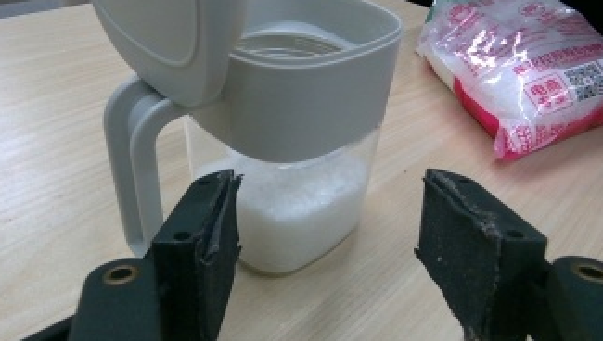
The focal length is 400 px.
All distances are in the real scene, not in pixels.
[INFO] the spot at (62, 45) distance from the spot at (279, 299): 32.4 cm
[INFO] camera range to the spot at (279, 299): 17.3 cm
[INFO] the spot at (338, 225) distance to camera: 18.3 cm
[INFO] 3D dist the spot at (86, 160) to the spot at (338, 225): 15.8 cm
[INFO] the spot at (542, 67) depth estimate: 26.2 cm
